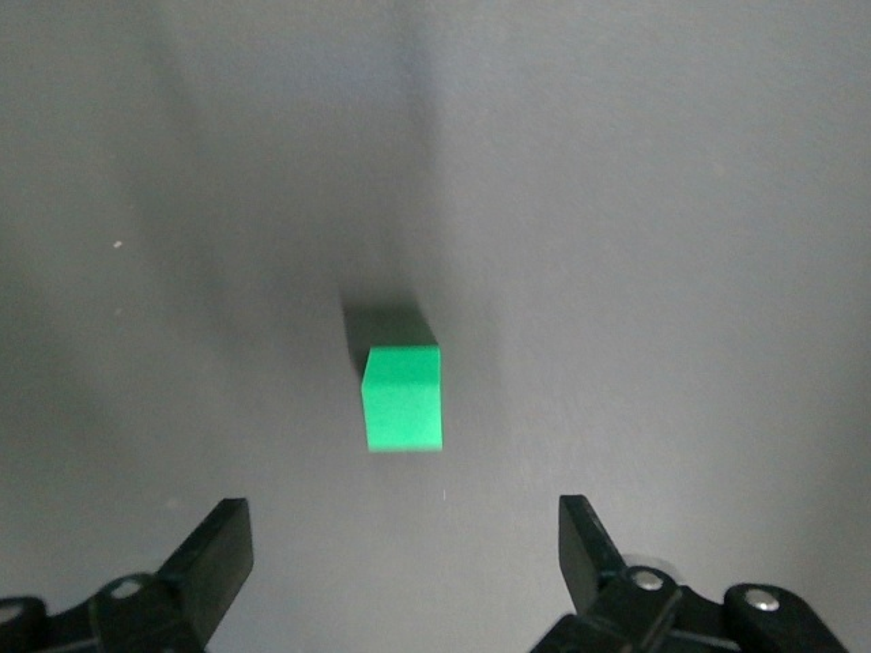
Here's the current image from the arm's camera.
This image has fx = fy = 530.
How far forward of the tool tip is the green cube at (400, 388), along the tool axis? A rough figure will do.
Approximately 8 centimetres.

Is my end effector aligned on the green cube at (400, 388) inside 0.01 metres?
no

